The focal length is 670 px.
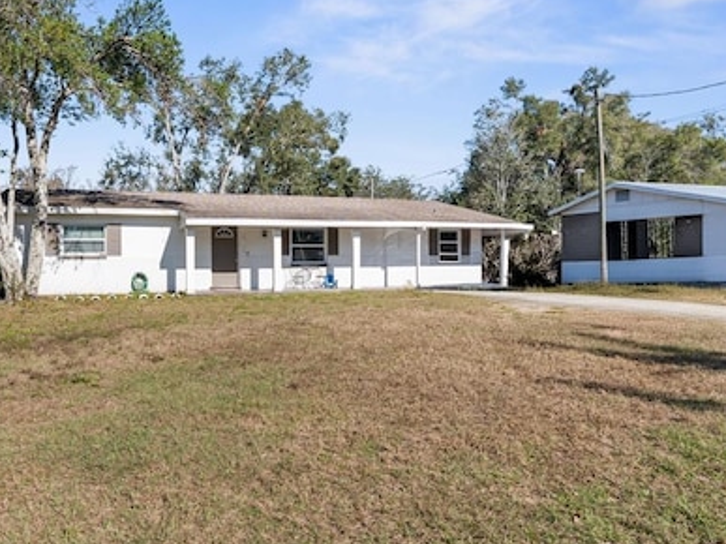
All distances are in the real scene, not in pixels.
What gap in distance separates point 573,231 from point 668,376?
1986cm

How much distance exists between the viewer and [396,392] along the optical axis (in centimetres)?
663

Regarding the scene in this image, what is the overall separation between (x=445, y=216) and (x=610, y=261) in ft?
20.8

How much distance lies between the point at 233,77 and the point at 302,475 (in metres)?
32.3

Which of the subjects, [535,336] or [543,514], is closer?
[543,514]

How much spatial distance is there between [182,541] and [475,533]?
1.68 m

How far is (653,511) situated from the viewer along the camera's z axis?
4.15m

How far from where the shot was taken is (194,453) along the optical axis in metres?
5.10

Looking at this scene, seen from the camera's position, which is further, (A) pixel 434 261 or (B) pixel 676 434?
(A) pixel 434 261

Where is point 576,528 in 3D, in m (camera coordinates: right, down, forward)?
(1.18, 1.44, 3.98)

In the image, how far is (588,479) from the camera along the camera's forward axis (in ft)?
15.0

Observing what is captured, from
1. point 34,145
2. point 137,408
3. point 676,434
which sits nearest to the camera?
point 676,434

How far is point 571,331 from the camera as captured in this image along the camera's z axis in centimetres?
1032

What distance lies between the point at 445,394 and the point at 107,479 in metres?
3.24

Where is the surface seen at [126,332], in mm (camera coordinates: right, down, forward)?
(-3913, 1011, 10648)

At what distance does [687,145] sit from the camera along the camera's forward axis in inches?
1669

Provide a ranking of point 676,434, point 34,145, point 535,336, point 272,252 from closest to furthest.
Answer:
point 676,434, point 535,336, point 34,145, point 272,252

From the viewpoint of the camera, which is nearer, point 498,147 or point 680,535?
point 680,535

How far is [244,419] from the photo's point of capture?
5.89 m

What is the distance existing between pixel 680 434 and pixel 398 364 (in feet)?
10.4

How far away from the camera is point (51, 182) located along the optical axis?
134 ft

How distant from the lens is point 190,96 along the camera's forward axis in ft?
59.4

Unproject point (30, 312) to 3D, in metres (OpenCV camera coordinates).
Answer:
(-7.37, 0.90, 14.02)
